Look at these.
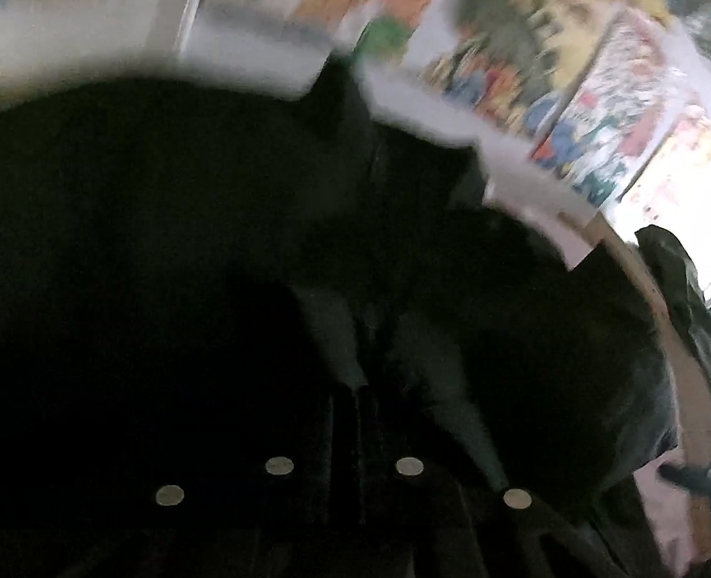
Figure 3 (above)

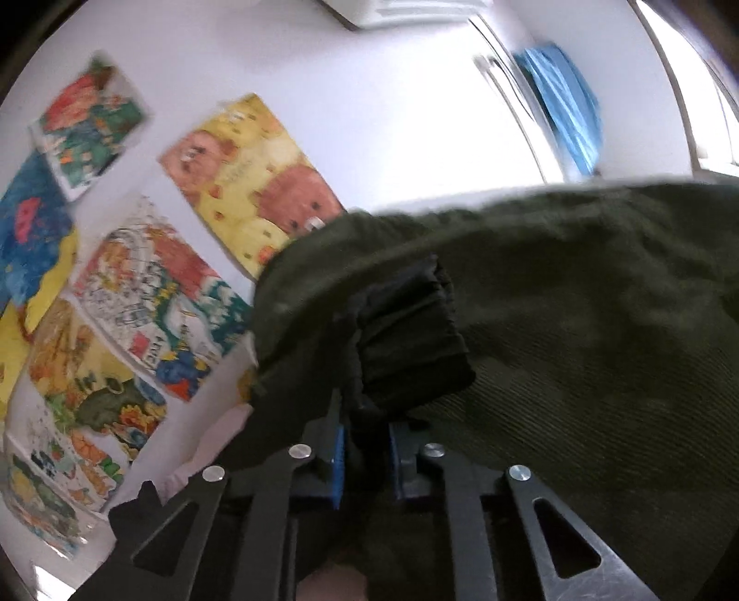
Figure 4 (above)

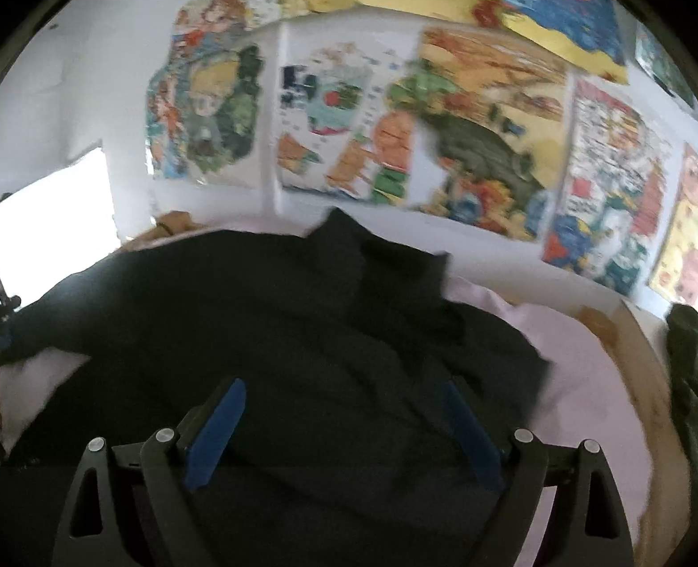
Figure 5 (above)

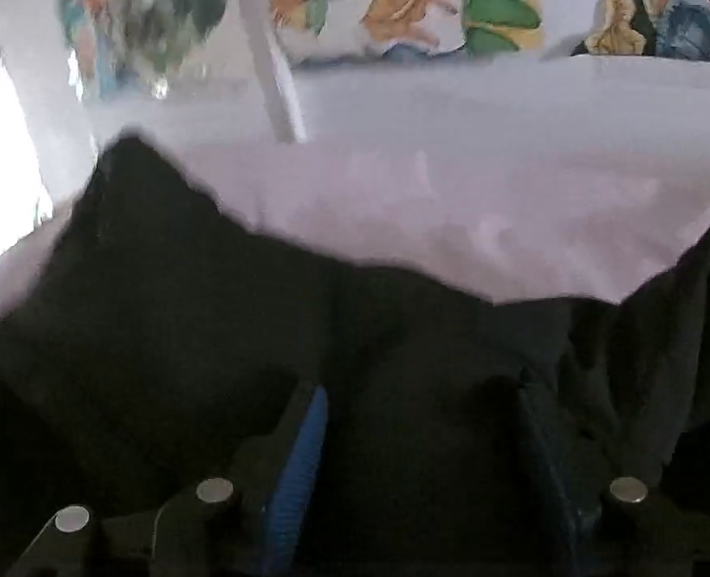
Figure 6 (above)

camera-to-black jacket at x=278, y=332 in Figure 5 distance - 31.3 cm
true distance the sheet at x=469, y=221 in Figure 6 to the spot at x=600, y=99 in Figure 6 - 15.3 cm
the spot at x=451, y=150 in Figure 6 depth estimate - 43.0 cm
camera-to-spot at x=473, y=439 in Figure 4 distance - 12.6 cm
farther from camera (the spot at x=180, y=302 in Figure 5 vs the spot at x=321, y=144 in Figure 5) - the spot at x=321, y=144 in Figure 5
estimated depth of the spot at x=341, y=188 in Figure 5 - 50.1 cm
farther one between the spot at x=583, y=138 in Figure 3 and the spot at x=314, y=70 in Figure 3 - the spot at x=583, y=138 in Figure 3
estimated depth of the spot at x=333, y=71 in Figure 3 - 28.3 cm
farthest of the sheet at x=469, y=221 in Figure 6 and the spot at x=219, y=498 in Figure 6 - the sheet at x=469, y=221 in Figure 6
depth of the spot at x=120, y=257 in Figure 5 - 32.9 cm
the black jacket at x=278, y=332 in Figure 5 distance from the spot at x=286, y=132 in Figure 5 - 40.0 cm
